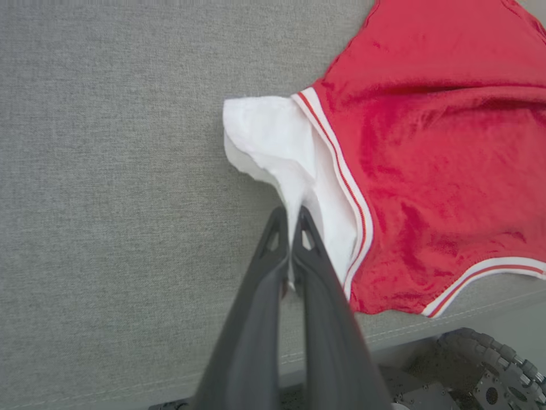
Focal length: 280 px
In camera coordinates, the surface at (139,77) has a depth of 0.17 metres.
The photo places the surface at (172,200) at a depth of 0.17 metres.
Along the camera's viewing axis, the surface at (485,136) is 0.23 metres out.
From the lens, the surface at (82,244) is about 0.16 metres away.
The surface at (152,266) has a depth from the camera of 0.17 metres.
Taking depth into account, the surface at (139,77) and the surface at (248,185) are 0.10 metres apart.
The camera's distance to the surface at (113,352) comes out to 0.16 metres.
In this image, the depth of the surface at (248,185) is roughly 0.18 metres.
